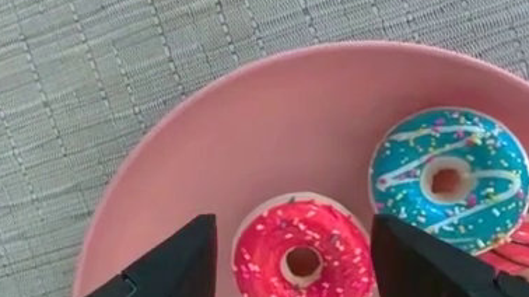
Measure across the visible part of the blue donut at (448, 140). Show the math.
True size ≈ 4.6 cm
Opposite edges: (384, 141), (526, 206)
Apparent size = √((526 − 384)² + (206 − 141)²) = 156 px
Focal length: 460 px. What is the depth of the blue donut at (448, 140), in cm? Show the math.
Depth = focal length × true size / apparent size = 460 × 4.6 / 156 = 13.6 cm
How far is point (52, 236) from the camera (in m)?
0.19
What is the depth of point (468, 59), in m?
0.14
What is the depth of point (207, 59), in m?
0.17
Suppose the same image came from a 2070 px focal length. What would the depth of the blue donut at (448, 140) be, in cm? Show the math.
Depth = focal length × true size / apparent size = 2070 × 4.6 / 156 = 61.0 cm
